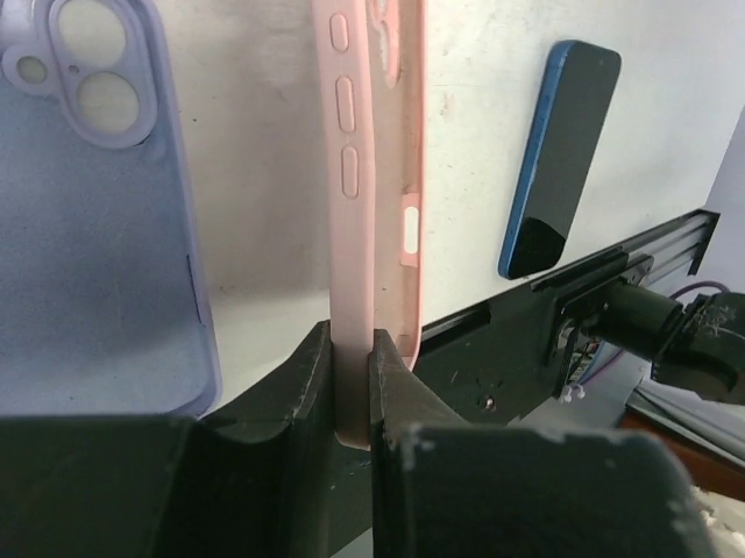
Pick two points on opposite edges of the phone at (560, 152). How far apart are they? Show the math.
True size ≈ 14.3 cm
Endpoints: (528, 274), (589, 45)
Size in pixels = sqrt((589 - 528)^2 + (274 - 45)^2) = 237 px
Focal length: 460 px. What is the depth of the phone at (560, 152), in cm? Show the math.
Distance = focal length * true size / size in pixels = 460 * 14.3 / 237 = 27.8 cm
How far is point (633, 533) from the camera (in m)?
0.029
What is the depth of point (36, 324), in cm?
13.7
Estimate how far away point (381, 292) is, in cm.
18.0
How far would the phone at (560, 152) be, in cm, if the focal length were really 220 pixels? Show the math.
Distance = focal length * true size / size in pixels = 220 * 14.3 / 237 = 13.3 cm
